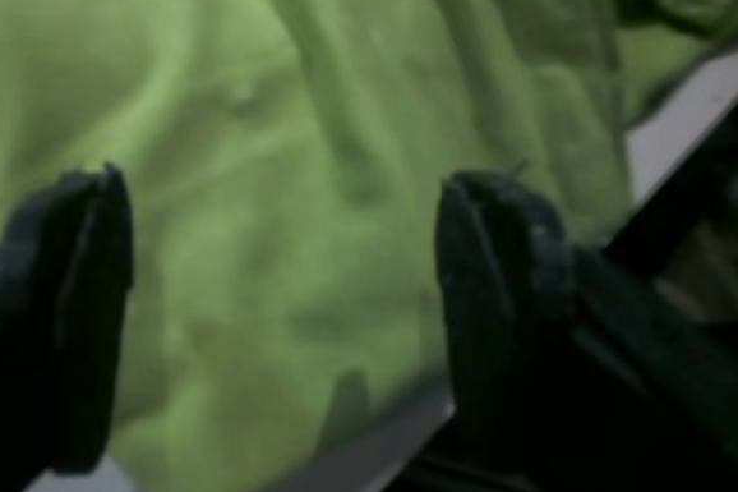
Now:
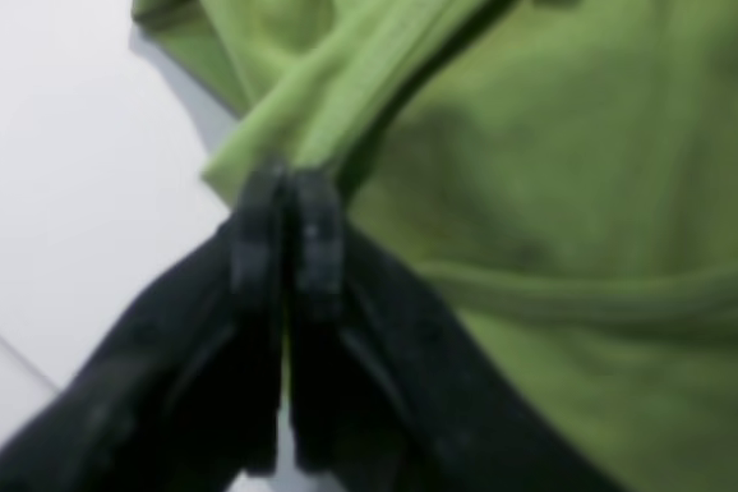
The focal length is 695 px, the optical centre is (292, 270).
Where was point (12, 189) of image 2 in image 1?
out of view
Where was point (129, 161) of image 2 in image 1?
out of view
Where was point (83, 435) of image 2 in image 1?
on the gripper
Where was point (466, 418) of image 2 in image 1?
on the gripper
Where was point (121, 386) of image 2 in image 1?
on the gripper
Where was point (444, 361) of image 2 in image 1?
on the gripper
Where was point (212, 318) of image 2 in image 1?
on the gripper
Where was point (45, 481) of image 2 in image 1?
on the gripper
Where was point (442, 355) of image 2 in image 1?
on the gripper
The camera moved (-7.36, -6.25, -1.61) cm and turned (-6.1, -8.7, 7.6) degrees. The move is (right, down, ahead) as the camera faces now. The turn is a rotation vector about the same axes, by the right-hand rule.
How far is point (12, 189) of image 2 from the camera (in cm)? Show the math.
In image 1: out of view, so can't triangulate
Depth by eye: about 17.0 cm
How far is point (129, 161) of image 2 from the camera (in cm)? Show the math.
In image 1: out of view, so can't triangulate
Depth by eye: about 17.5 cm
